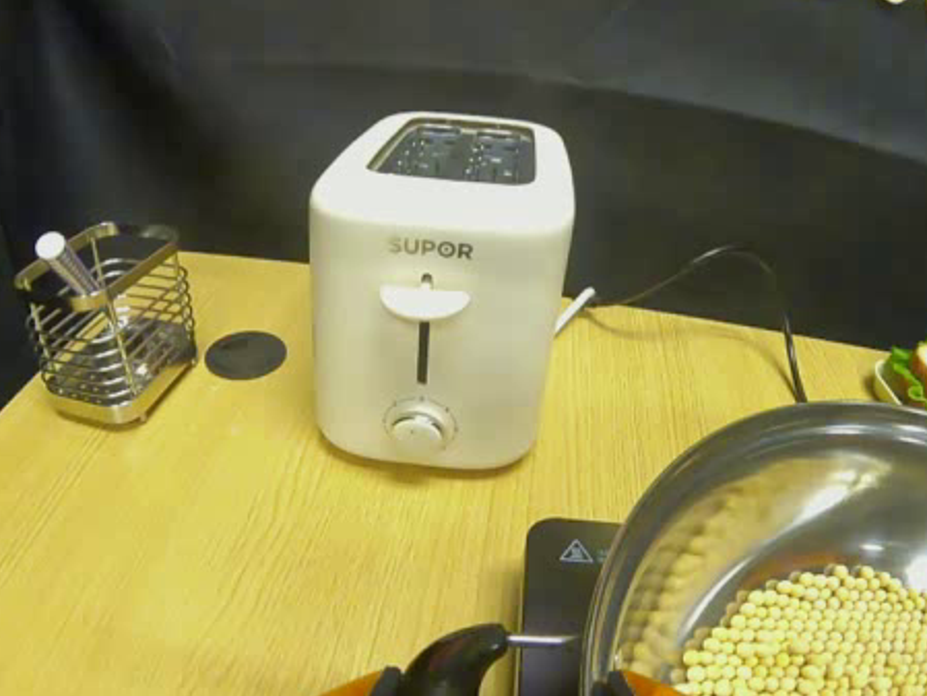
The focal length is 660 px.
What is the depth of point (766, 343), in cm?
51.3
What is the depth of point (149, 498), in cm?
28.9
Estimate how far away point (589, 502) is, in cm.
33.0
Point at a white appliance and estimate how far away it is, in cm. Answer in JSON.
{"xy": [440, 201], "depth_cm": 25.6}
